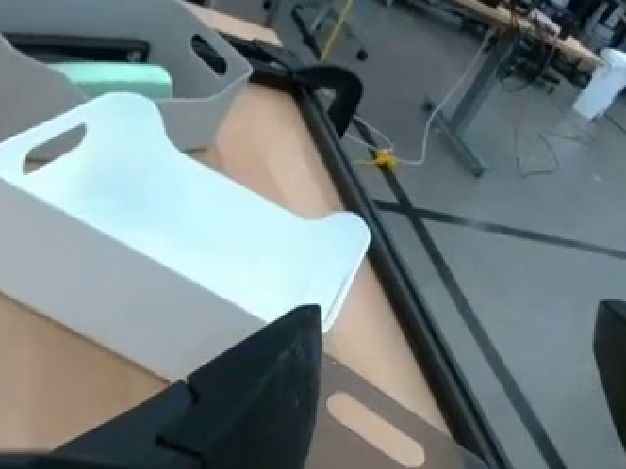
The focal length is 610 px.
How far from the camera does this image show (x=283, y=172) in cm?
59.5

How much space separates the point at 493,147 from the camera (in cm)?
348.9

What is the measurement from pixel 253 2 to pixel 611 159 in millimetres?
2905

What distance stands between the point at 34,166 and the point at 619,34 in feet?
17.949

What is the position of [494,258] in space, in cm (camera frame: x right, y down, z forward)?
(76.3, 10.3, 248.2)

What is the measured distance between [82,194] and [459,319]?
1782 millimetres

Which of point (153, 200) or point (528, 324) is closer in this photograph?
point (153, 200)

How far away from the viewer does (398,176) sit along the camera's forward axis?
270.4cm

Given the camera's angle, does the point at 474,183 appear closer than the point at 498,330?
No

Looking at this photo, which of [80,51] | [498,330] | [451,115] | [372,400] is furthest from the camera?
[451,115]

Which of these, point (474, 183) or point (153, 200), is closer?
point (153, 200)

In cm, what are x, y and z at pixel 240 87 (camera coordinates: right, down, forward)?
(-6.0, -12.7, 53.9)

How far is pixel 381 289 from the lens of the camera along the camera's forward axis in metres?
0.509

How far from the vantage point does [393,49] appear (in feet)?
13.410

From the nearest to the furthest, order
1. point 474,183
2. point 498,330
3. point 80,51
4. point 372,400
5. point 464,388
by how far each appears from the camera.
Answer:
1. point 372,400
2. point 464,388
3. point 80,51
4. point 498,330
5. point 474,183

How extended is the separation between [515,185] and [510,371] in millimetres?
1533

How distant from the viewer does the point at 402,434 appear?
0.998 feet

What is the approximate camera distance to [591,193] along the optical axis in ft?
11.835

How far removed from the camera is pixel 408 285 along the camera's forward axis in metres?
0.502

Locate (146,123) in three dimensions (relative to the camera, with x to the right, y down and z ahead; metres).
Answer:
(-0.110, -0.075, 0.428)

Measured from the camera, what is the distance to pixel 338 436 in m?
0.320

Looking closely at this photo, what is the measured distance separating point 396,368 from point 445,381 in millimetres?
37

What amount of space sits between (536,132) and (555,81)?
1.418m
